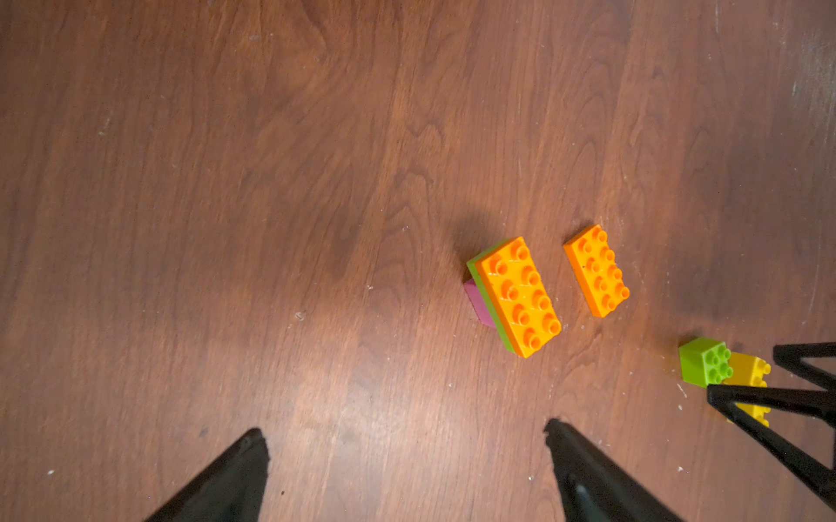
Determine the left-right offset of the loose orange brick from the fingertips. -> right: 14.4 cm
Determine the left-right offset of the partly built carrot from the fingertips. -> right: 6.6 cm
What's the camera depth reading for the loose orange brick? -> about 22.7 cm
how far do I still have to push forward to be even with the partly built carrot -> about 8.9 cm
